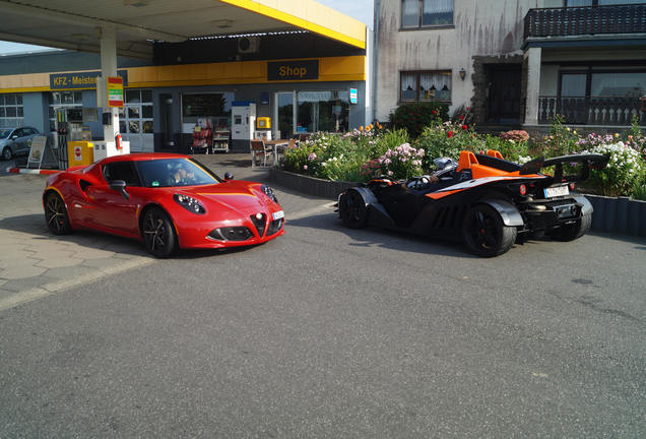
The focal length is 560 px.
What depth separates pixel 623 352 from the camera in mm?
4133

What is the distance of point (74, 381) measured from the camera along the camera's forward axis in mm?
3639

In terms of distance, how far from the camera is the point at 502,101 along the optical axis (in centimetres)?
2275

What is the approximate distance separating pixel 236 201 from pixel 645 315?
4736 millimetres

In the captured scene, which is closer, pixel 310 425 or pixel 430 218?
pixel 310 425

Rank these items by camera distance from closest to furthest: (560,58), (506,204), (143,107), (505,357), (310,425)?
(310,425) < (505,357) < (506,204) < (560,58) < (143,107)

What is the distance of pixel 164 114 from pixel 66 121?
362 inches

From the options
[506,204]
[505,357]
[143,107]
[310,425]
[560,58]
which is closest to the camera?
[310,425]

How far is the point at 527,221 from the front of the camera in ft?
23.0

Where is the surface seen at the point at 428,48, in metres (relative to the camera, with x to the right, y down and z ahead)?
(4.24, -6.90, 22.50)

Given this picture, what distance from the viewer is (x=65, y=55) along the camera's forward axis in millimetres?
31203

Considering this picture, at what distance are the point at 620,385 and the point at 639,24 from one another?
19744 mm

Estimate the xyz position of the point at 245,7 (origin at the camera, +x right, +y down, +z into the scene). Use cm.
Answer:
(-218, -593, 1562)

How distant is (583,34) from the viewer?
65.3ft

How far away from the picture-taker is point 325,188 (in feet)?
41.1

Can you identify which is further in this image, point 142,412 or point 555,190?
point 555,190

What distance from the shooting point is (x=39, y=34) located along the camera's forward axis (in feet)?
68.8

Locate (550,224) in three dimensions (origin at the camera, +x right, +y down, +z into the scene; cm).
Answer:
(285, 6, 701)

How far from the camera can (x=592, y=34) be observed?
19.8 m

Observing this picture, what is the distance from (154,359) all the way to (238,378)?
71 centimetres

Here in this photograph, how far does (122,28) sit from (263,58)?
7035mm

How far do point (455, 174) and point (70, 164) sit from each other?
48.2ft

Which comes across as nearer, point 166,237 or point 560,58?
point 166,237
